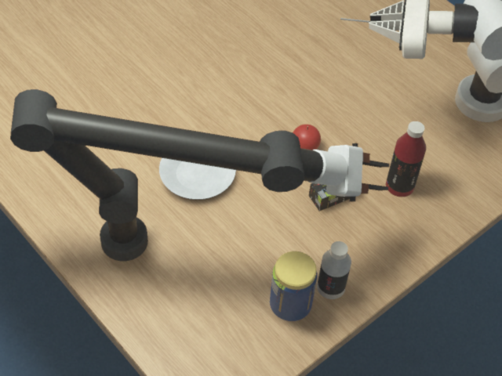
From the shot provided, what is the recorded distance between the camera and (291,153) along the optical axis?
139.2cm

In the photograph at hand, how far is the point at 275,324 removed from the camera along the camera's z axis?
5.244 ft

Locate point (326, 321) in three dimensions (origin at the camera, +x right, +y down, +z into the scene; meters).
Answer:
(0.136, 0.240, 1.606)

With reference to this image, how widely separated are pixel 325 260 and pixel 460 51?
0.74 meters

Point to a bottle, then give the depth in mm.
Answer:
(406,160), 1696 mm

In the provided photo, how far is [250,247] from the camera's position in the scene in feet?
5.57

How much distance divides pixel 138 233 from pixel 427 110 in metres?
0.69

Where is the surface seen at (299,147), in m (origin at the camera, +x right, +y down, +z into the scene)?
(0.076, -0.064, 1.418)

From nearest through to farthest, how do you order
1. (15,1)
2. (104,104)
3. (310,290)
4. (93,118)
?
(93,118) < (310,290) < (104,104) < (15,1)

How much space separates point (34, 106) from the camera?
1380 millimetres

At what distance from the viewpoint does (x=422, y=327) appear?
241.1cm

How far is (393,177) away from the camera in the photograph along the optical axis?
175.2cm

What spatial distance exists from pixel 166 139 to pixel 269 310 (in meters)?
0.41

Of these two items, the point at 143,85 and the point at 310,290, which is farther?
the point at 143,85

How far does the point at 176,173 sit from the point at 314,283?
41.5 cm

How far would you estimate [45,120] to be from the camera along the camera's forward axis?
137.4 centimetres

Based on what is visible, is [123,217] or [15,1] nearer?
[123,217]

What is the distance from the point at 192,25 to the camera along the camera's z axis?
2064 mm
